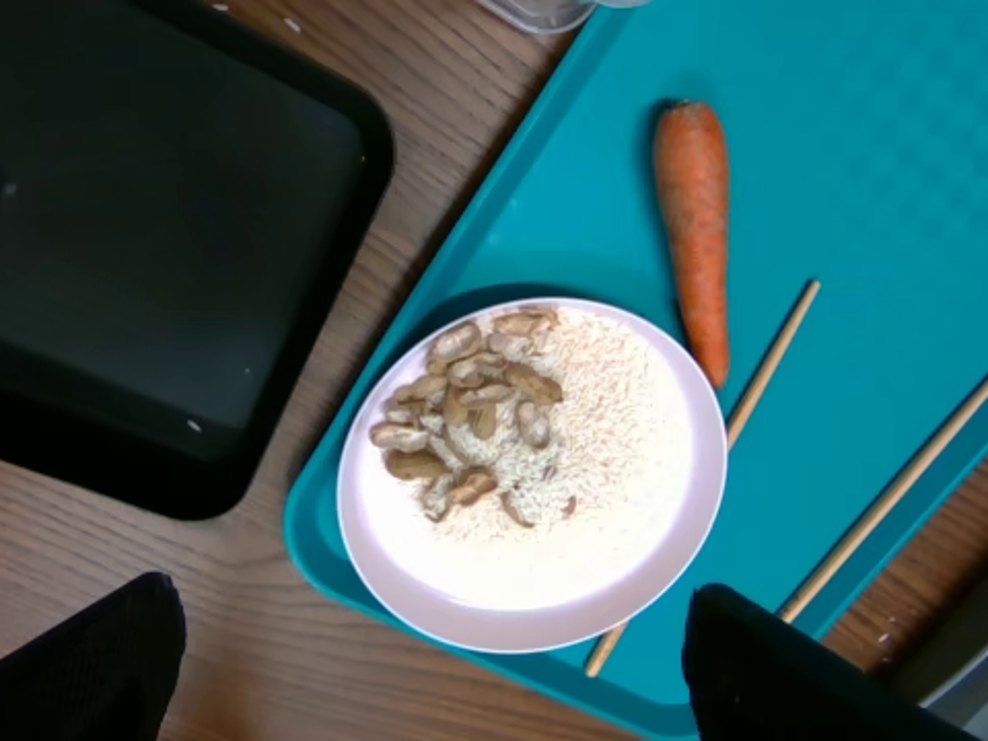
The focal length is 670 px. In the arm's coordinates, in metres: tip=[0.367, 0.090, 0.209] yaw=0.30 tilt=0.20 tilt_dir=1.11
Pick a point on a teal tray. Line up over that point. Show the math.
Teal tray: pixel (929, 165)
Where the gripper would land: (368, 299)
Offset right in the image ≈ 0.257 m
Offset up in the image ≈ 0.061 m
Image right, in the arm's axes = (cos(yaw), sin(yaw)) = (cos(0.30), sin(0.30)) = (0.955, 0.296)
Image up, in the arm's axes = (-sin(yaw), cos(yaw)) = (-0.296, 0.955)
Move = offset right * image right + offset up * image up = 0.257 * (0.955, 0.296) + 0.061 * (-0.296, 0.955) = (0.227, 0.134) m
Target = tip + move = (0.367, 0.090) + (0.227, 0.134) = (0.594, 0.224) m
Distance to move = sqrt(0.227^2 + 0.134^2) = 0.264 m
Lined up before moving (within 0.02 m)? 0.264 >= 0.02, so no
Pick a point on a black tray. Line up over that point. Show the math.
Black tray: pixel (46, 229)
Where the gripper would land: (368, 299)
Offset right in the image ≈ -0.129 m
Offset up in the image ≈ 0.032 m
Image right, in the arm's axes = (cos(yaw), sin(yaw)) = (cos(0.30), sin(0.30)) = (0.955, 0.296)
Image up, in the arm's axes = (-sin(yaw), cos(yaw)) = (-0.296, 0.955)
Move = offset right * image right + offset up * image up = -0.129 * (0.955, 0.296) + 0.032 * (-0.296, 0.955) = (-0.133, -0.008) m
Target = tip + move = (0.367, 0.090) + (-0.133, -0.008) = (0.234, 0.082) m
Distance to move = sqrt((-0.133)^2 + (-0.008)^2) = 0.133 m
Lined up before moving (within 0.02 m)? 0.133 >= 0.02, so no
